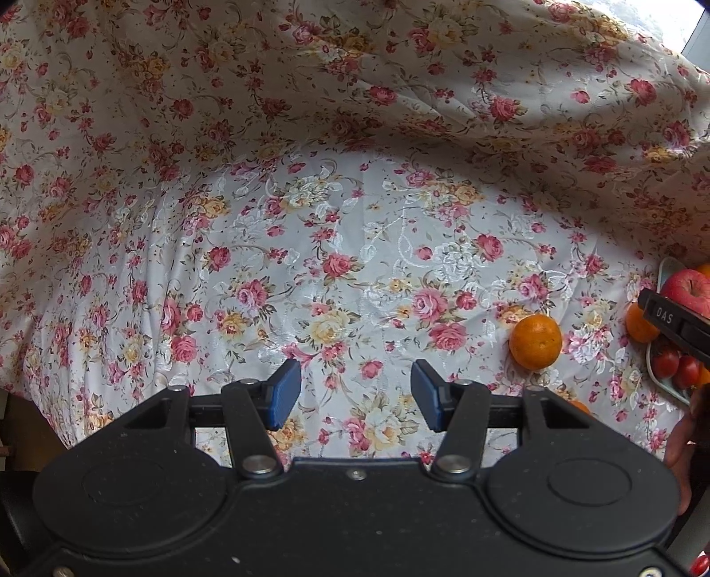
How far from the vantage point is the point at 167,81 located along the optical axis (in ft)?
0.842

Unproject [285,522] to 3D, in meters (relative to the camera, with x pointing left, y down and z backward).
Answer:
(0.012, 0.039, -0.045)

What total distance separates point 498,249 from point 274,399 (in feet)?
0.791

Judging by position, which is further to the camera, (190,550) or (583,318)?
(583,318)

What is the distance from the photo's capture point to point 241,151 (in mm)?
341

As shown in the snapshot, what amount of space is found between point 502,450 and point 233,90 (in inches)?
16.76

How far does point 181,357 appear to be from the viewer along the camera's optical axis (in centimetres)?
26.1

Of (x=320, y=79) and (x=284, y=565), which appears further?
(x=320, y=79)

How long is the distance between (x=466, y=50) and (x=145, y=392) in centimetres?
42.0

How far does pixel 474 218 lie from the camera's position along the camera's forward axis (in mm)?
284

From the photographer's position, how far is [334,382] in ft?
0.824

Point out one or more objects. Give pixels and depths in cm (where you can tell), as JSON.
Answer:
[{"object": "plate", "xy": [664, 270]}, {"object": "loose orange", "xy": [536, 340], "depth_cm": 21.8}]

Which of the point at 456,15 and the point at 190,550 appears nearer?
the point at 190,550

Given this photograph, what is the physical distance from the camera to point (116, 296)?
0.287m

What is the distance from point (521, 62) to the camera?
0.206 meters

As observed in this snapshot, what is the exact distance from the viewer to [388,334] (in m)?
0.260

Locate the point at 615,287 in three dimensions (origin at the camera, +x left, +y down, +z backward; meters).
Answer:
(-0.253, -0.001, -0.253)

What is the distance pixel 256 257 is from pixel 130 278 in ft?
0.500
